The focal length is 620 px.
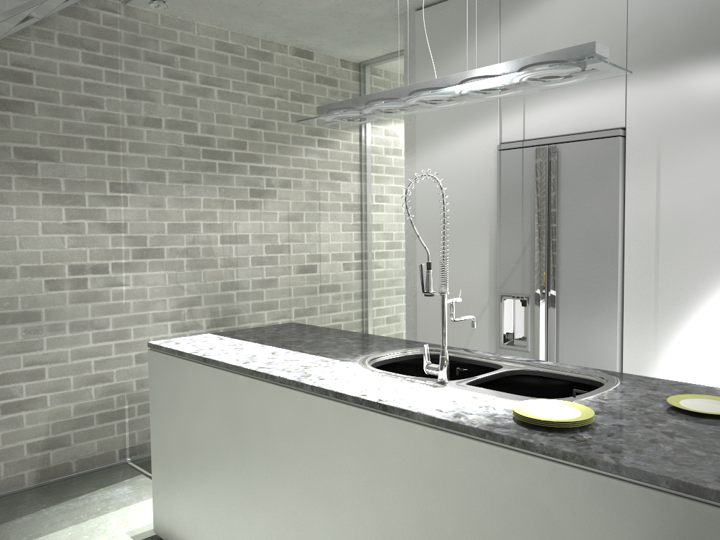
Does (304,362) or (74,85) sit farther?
(74,85)

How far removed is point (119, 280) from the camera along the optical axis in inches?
160

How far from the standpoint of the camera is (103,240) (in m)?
3.98

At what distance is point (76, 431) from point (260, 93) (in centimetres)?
272

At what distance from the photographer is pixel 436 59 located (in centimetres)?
407

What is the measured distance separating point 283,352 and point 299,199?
8.28 feet

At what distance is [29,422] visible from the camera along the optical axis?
3.72 meters

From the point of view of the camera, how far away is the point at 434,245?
4166 mm

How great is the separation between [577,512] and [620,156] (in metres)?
2.25

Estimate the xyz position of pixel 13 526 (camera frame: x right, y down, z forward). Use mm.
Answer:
(-1800, 1333, 3234)

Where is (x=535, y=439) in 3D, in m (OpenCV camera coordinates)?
(0.44, 0.42, 1.56)

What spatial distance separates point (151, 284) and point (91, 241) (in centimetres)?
49

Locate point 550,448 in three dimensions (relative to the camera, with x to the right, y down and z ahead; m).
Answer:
(0.46, 0.43, 1.51)

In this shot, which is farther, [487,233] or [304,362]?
[487,233]

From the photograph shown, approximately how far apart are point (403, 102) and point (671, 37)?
149 cm

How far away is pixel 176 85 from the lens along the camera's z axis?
4.30 meters

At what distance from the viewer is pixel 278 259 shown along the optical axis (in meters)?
4.96

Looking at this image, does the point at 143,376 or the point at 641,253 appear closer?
the point at 641,253

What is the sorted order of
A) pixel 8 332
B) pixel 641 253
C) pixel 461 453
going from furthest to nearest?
pixel 8 332 > pixel 641 253 > pixel 461 453

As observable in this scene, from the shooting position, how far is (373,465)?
6.41ft

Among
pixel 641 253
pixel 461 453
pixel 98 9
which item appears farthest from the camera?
pixel 98 9

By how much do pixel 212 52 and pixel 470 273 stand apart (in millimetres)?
2426

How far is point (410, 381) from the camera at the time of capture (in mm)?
2187
